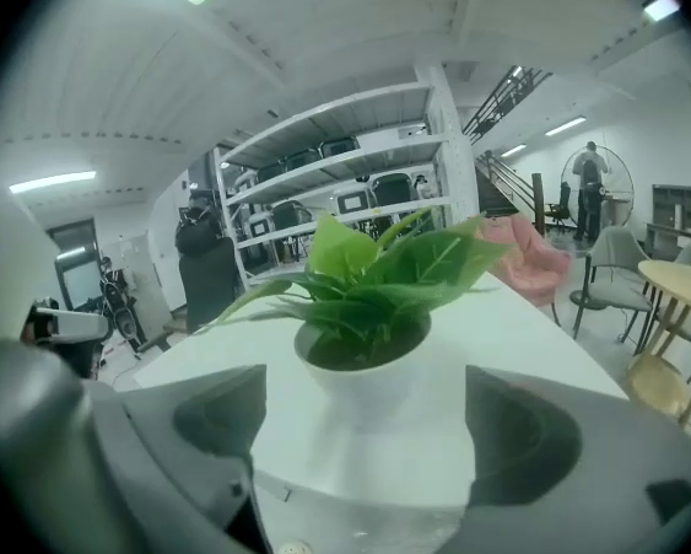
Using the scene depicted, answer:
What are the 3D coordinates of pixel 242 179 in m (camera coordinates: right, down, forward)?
(-0.992, -0.918, 1.547)

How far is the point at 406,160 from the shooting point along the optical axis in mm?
1362

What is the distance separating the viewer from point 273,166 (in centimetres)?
141.8

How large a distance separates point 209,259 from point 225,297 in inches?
9.09

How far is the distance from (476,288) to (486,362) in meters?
0.24

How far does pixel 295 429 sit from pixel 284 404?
4.0 cm

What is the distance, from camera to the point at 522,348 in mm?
162

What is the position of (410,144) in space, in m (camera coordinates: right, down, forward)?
(0.399, -0.851, 0.990)

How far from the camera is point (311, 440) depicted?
13.8 cm

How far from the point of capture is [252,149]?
1.38 m

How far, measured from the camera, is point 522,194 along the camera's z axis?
8.899 feet

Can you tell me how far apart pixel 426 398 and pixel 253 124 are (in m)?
6.77

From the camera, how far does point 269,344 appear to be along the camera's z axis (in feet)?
1.08

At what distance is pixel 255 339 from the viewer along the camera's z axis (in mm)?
357

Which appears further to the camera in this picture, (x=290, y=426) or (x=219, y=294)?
(x=219, y=294)

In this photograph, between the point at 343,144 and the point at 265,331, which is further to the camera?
the point at 343,144

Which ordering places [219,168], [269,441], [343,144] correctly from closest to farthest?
1. [269,441]
2. [343,144]
3. [219,168]
